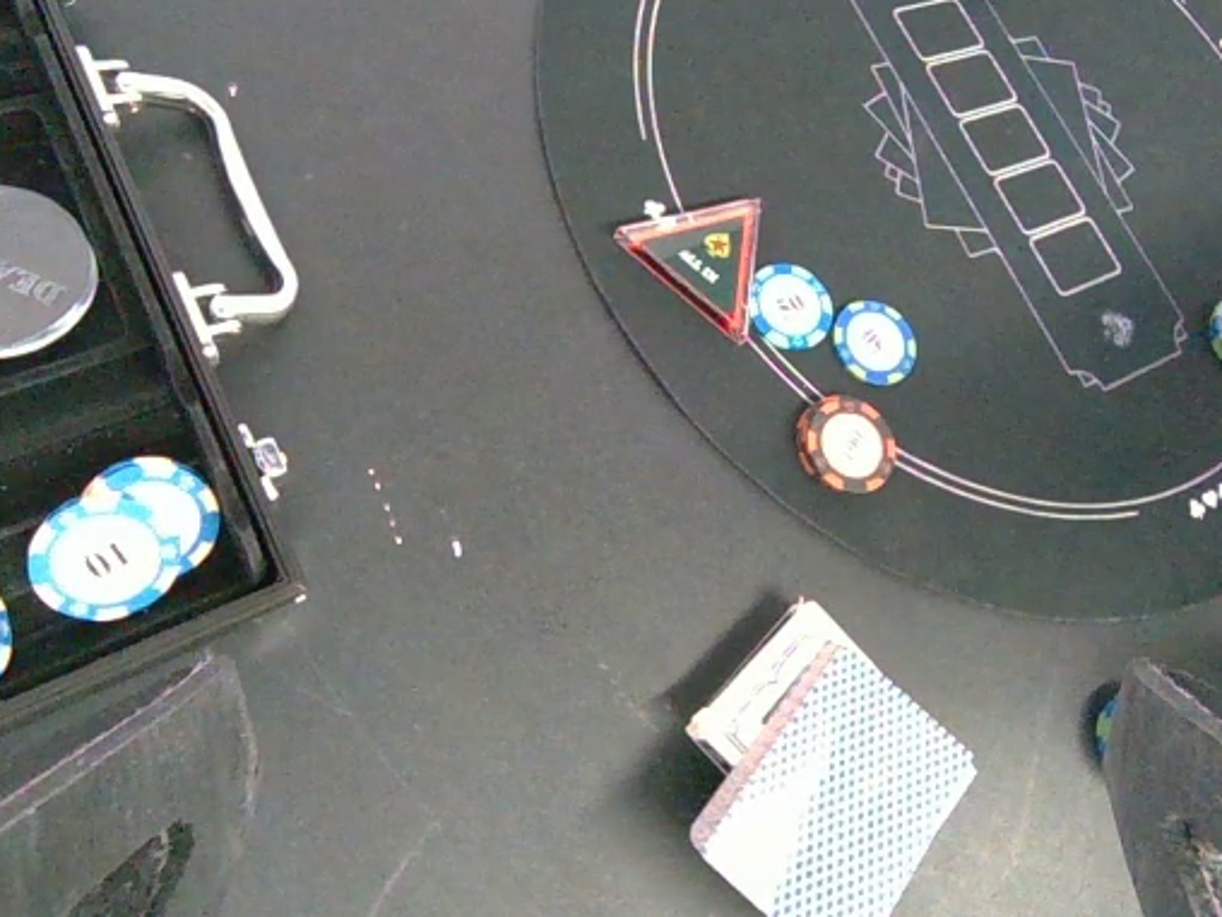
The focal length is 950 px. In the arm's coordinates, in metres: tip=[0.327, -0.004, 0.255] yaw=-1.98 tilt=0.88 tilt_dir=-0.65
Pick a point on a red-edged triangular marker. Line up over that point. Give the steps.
Red-edged triangular marker: at (701, 251)
Going straight down, the gripper lands at: (470, 770)
Gap right in the image ≈ 0.077 m
Gap up in the image ≈ 0.209 m
Image right, in the arm's axes = (cos(yaw), sin(yaw)) = (cos(-1.98), sin(-1.98)) = (-0.398, -0.917)
Image up, in the arm's axes = (-sin(yaw), cos(yaw)) = (0.917, -0.398)
Move = gap right × image right + gap up × image up = 0.077 × (-0.398, -0.917) + 0.209 × (0.917, -0.398) = (0.161, -0.154) m
New position = tip + move = (0.327, -0.004) + (0.161, -0.154) = (0.488, -0.158) m
Length of the move = √(0.161² + (-0.154)²) = 0.223 m
Lined up to begin with (within 0.02 m)? 0.223 ≥ 0.02, so no
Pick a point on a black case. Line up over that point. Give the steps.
Black case: at (6, 439)
Going straight down, the gripper lands at: (470, 770)
Gap right in the image ≈ -0.157 m
Gap up in the image ≈ 0.094 m
Image right, in the arm's axes = (cos(yaw), sin(yaw)) = (cos(-1.98), sin(-1.98)) = (-0.398, -0.917)
Image up, in the arm's axes = (-sin(yaw), cos(yaw)) = (0.917, -0.398)
Move = gap right × image right + gap up × image up = -0.157 × (-0.398, -0.917) + 0.094 × (0.917, -0.398) = (0.149, 0.107) m
New position = tip + move = (0.327, -0.004) + (0.149, 0.107) = (0.476, 0.103) m
Length of the move = √(0.149² + 0.107²) = 0.183 m
Lined up to begin with (within 0.02 m)? 0.183 ≥ 0.02, so no
